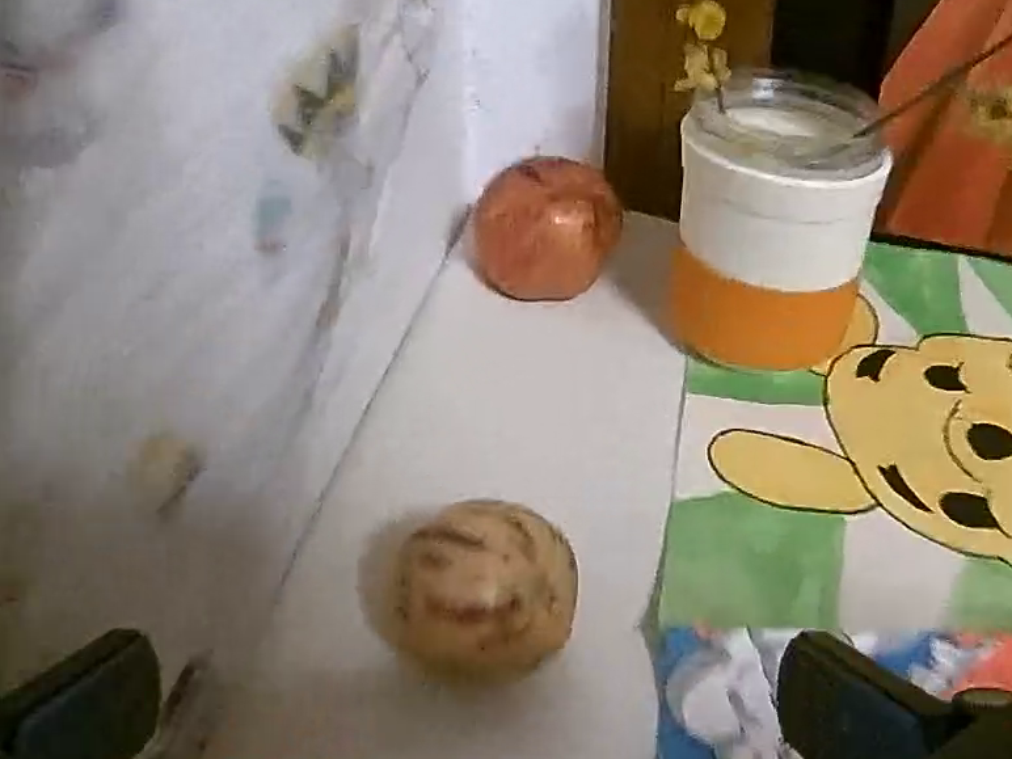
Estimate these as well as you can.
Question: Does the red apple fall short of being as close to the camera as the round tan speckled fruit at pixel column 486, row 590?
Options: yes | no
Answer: yes

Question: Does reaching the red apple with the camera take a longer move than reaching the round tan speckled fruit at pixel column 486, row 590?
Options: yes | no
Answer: yes

